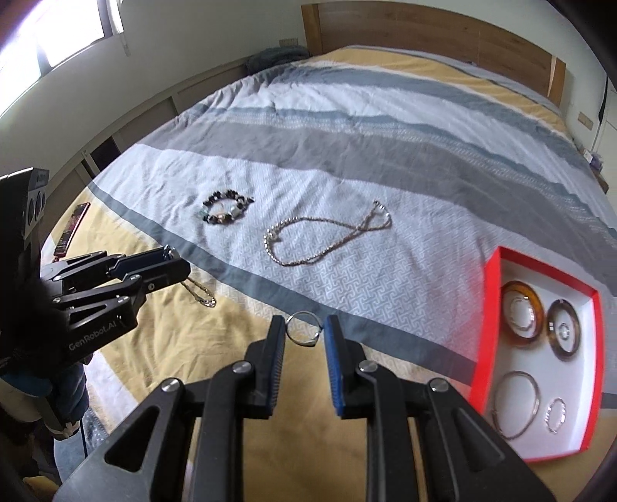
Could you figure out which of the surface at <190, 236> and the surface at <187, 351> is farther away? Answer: surface at <190, 236>
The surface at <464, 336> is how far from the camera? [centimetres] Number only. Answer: 17.0
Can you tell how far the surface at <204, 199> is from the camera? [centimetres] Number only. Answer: 32.5
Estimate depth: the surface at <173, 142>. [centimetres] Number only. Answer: 49.3
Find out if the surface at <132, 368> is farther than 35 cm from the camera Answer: no
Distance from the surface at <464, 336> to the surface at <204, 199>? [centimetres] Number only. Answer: 36.9
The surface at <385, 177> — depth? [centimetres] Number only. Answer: 30.0
